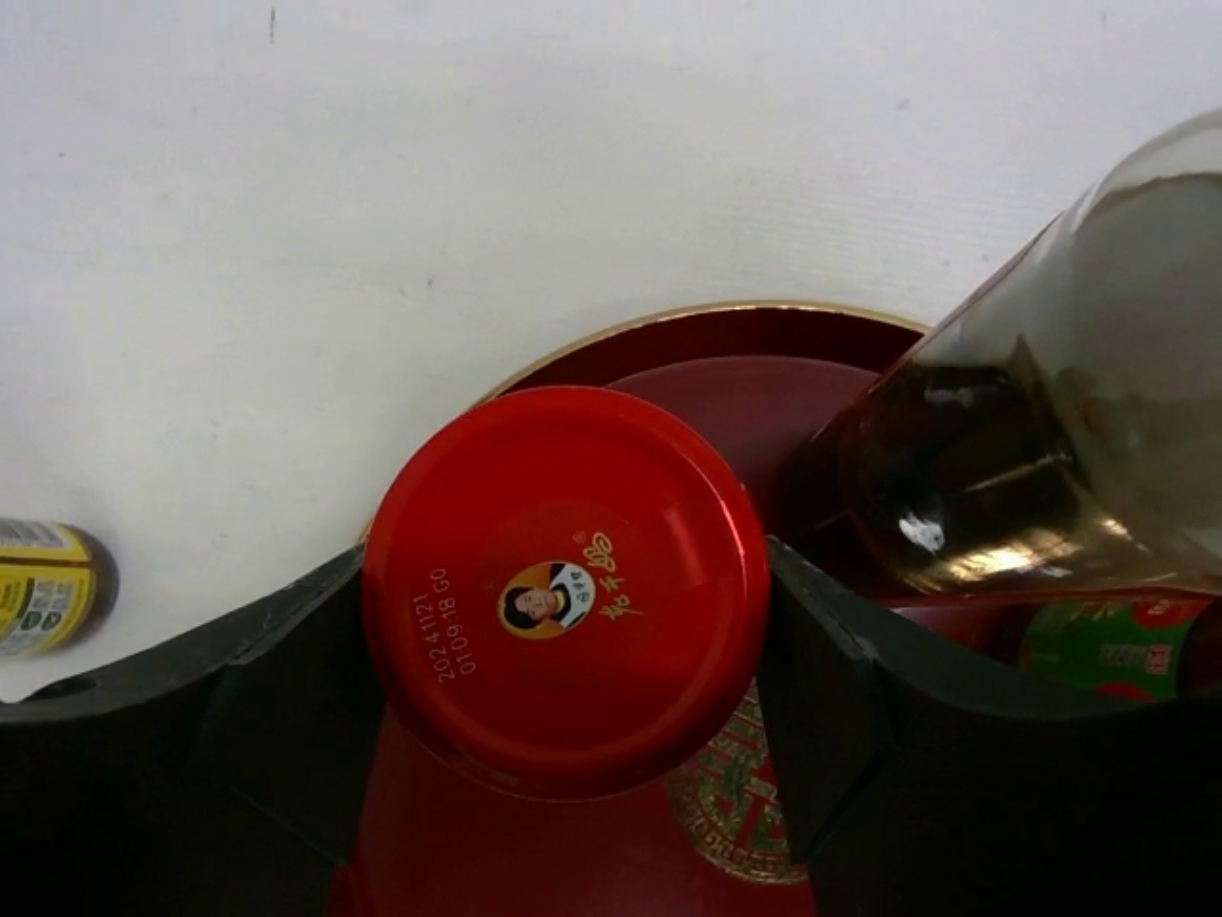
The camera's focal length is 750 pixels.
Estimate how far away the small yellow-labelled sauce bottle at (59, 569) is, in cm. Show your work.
True size ≈ 3.9 cm
Edge pixels: (59, 524), (59, 644)
Apparent size = 644 - 524 = 120 px
Depth = focal length × true size / apparent size = 750 × 3.9 / 120 = 24.4 cm
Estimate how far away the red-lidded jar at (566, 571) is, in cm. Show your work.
True size ≈ 6.3 cm
Edge pixels: (566, 388), (566, 797)
Apparent size = 797 - 388 = 409 px
Depth = focal length × true size / apparent size = 750 × 6.3 / 409 = 11.6 cm
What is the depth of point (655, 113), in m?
0.290
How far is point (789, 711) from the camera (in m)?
0.114
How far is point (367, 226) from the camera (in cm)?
28.3
